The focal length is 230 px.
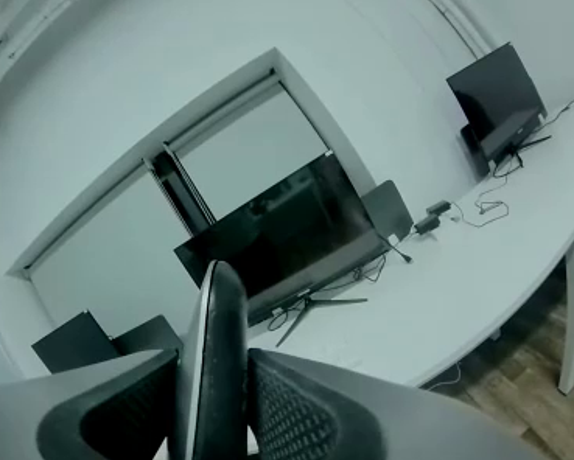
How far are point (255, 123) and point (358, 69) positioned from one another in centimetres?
53.6

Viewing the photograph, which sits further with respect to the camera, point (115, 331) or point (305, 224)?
point (115, 331)

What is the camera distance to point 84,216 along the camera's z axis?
99.6 centimetres

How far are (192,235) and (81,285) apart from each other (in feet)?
2.589

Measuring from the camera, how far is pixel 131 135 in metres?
0.879

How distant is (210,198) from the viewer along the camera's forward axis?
111.8 cm

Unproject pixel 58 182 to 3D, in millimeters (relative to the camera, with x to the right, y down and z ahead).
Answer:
(-1161, -276, 841)

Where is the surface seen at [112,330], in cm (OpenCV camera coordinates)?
(-98.4, 60.0, 104.7)

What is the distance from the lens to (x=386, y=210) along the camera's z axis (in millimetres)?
929

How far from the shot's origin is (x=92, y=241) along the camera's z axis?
3.312ft

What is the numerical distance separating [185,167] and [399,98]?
1.051m

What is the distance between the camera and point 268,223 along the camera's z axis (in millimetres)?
723

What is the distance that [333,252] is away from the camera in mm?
766

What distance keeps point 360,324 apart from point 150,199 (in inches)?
41.60

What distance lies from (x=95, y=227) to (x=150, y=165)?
480 millimetres

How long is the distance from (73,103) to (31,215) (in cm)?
69.7

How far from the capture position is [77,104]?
2.730 ft

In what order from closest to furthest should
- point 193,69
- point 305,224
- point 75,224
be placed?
1. point 305,224
2. point 193,69
3. point 75,224

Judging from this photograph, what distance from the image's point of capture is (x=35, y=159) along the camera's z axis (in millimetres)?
812

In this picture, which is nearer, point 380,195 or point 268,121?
point 380,195

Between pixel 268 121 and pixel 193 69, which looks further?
pixel 268 121

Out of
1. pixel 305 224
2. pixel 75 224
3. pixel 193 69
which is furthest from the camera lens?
pixel 75 224

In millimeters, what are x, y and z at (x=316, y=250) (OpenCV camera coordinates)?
(93, 65, 757)
